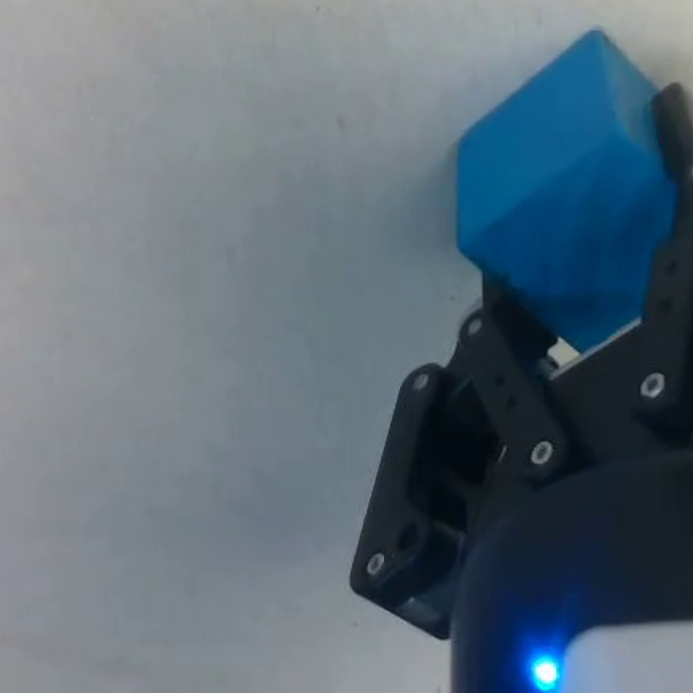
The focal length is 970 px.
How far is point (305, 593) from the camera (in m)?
0.418
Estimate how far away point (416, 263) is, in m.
0.295
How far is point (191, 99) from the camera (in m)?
0.259
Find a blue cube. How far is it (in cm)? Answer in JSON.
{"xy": [566, 191], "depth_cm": 21.6}
